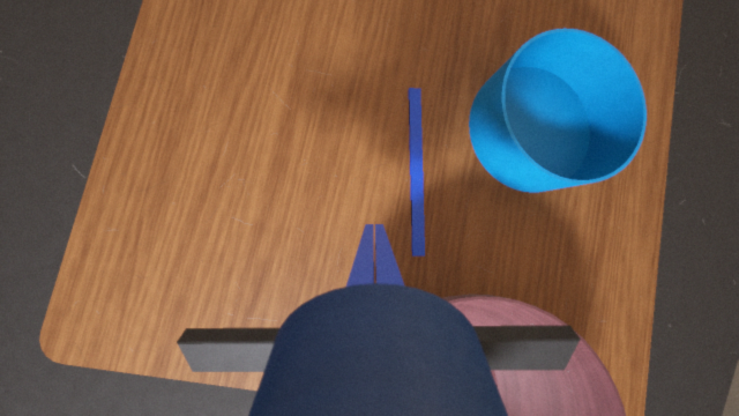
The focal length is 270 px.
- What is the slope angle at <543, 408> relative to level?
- 52°
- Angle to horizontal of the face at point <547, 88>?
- 0°
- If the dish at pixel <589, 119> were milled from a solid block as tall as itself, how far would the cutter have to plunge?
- 4 cm
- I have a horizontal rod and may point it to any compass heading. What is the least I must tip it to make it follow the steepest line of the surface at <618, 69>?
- 90°
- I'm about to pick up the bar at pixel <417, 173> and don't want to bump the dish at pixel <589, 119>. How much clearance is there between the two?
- 4 cm
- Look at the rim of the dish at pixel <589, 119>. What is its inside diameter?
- 10 cm
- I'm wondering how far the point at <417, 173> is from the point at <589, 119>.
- 16 cm
